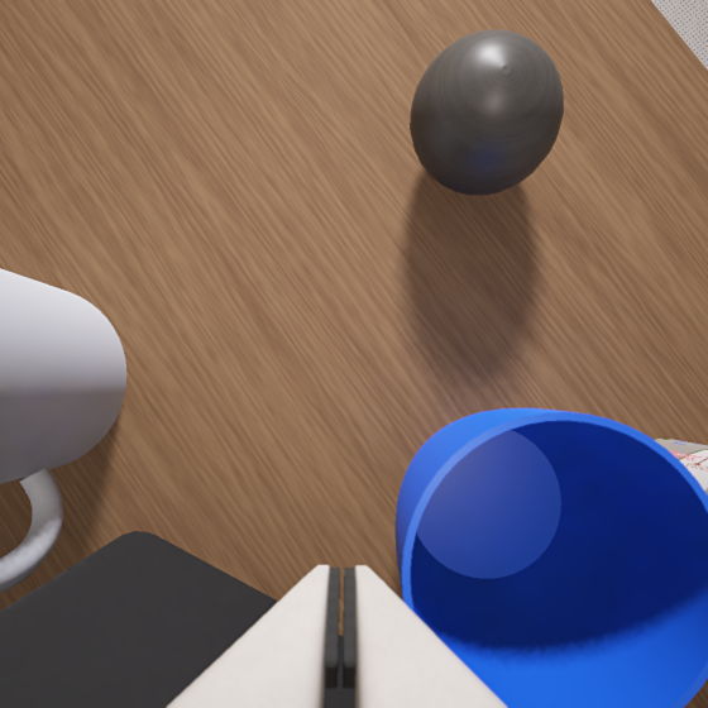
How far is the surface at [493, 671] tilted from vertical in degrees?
Around 2 degrees.
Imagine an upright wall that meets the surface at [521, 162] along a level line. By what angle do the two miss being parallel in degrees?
Around 24 degrees.
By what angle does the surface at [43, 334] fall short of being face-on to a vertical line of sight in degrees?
Around 89 degrees.
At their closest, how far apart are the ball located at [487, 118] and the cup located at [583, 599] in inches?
Around 3 in.
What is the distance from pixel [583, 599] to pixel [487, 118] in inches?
Around 7 in.
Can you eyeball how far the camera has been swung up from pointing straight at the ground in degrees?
Around 4 degrees.
